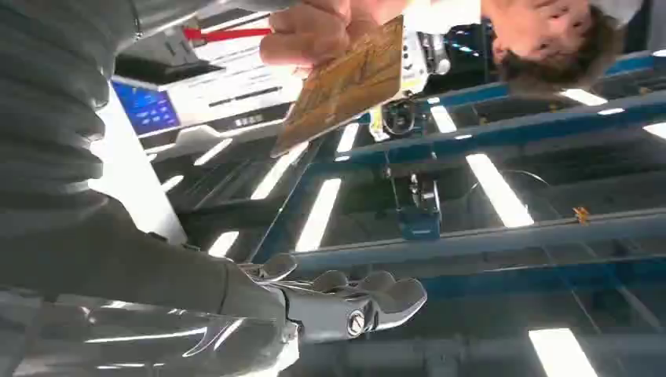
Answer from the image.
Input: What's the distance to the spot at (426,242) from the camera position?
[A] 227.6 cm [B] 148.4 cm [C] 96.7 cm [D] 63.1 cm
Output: [A] 227.6 cm
